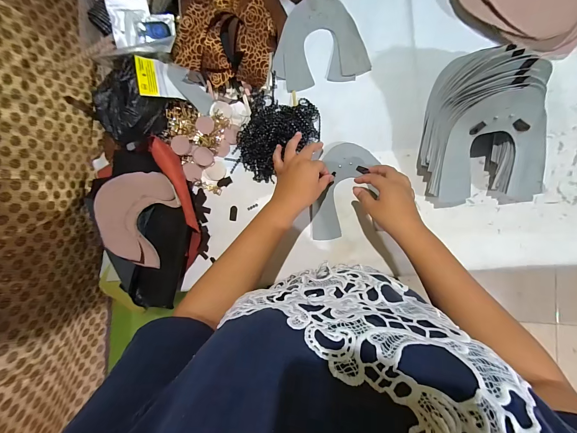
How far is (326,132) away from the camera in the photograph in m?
0.482

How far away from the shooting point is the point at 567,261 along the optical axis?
408 mm

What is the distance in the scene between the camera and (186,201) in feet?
1.508

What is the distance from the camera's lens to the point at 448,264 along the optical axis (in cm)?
33.6

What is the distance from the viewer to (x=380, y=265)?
1.455ft

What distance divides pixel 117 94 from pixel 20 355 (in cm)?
45.5

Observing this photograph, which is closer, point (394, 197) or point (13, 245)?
point (394, 197)

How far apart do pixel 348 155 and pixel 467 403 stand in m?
0.384

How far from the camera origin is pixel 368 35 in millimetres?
475

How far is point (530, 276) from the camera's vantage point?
1.143 meters

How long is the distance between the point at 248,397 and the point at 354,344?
8.2cm

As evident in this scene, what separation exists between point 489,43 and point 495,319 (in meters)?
0.434

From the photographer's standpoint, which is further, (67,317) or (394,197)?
(67,317)

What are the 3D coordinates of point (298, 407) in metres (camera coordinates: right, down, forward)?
(0.006, 0.109, 0.149)

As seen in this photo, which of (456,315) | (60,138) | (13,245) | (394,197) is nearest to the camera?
(456,315)

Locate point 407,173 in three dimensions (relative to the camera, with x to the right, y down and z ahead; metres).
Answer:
(0.208, -0.076, 0.456)

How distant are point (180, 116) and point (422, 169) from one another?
0.453 meters

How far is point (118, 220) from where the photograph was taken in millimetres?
485

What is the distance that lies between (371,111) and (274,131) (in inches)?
7.14

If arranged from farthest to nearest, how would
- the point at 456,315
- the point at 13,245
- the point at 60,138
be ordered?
the point at 60,138 > the point at 13,245 > the point at 456,315

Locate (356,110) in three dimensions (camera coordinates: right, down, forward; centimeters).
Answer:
(12.5, -19.4, 48.0)

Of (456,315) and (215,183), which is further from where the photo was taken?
(215,183)

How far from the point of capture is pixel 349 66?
478 mm
